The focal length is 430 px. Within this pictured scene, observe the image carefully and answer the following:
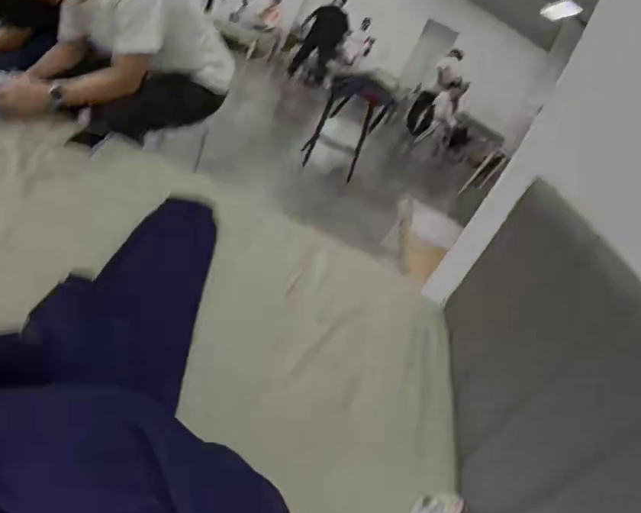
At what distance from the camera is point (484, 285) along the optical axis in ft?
2.781

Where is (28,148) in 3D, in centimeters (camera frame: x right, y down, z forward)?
(-55.5, -24.3, 71.7)

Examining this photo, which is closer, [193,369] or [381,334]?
[193,369]

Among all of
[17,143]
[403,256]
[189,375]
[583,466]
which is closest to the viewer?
[583,466]

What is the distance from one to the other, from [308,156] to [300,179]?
19.39 inches

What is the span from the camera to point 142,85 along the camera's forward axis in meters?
1.081

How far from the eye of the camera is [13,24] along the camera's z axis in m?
1.076

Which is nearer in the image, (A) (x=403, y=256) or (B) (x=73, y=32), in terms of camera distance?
(B) (x=73, y=32)

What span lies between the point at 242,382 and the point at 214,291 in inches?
6.56

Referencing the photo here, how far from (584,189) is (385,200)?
2.356 meters

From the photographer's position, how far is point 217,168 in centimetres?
235.0

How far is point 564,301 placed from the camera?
575 mm

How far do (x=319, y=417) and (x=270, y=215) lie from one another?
0.492 m

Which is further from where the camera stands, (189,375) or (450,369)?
(450,369)

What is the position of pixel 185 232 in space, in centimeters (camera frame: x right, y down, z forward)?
(-22.4, -4.5, 71.0)

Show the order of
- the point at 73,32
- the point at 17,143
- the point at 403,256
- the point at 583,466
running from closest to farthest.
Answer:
the point at 583,466, the point at 17,143, the point at 73,32, the point at 403,256

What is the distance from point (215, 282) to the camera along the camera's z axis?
0.647 metres

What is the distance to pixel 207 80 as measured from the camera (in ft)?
4.087

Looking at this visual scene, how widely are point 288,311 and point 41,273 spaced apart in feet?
1.218

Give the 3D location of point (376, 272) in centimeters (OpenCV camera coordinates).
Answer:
(12.1, 3.3, 94.0)

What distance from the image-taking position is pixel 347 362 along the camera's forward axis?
2.131 ft

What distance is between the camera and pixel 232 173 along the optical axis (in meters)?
2.356

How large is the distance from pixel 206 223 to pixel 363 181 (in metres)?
2.571
